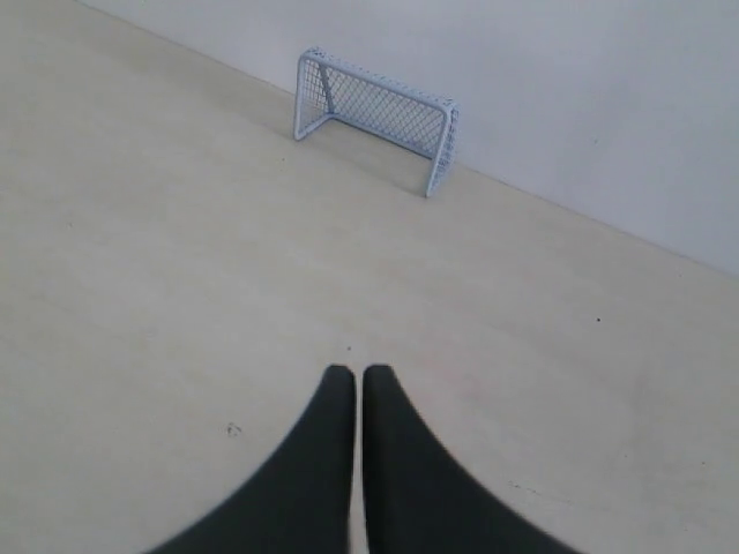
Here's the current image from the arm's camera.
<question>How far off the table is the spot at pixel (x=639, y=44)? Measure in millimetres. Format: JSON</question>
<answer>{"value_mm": 218}</answer>
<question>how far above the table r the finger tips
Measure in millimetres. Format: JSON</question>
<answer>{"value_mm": 312}</answer>
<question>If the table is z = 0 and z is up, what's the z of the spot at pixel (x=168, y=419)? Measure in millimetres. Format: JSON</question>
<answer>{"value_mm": 0}</answer>
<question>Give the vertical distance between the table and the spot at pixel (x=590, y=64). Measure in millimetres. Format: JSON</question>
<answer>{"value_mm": 183}</answer>
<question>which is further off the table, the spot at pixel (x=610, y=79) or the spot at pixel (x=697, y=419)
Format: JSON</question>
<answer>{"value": "spot at pixel (x=610, y=79)"}</answer>
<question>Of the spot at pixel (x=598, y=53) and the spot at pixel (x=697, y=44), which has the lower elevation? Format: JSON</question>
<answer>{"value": "spot at pixel (x=598, y=53)"}</answer>
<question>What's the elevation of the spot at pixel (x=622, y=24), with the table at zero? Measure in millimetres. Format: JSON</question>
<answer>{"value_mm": 231}</answer>
